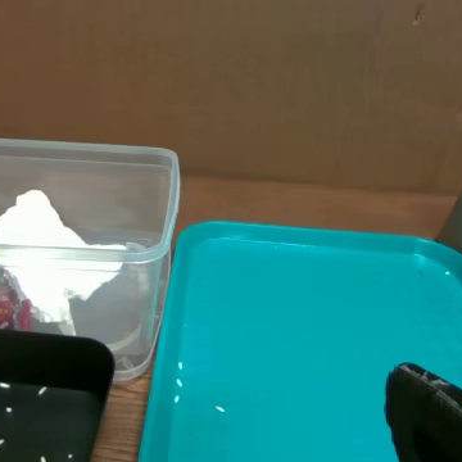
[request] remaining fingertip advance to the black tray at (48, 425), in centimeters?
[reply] Something like 11.0 centimeters.
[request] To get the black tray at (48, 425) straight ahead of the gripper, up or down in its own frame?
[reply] It's down.
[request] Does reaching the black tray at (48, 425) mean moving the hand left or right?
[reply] From what I can see, left.
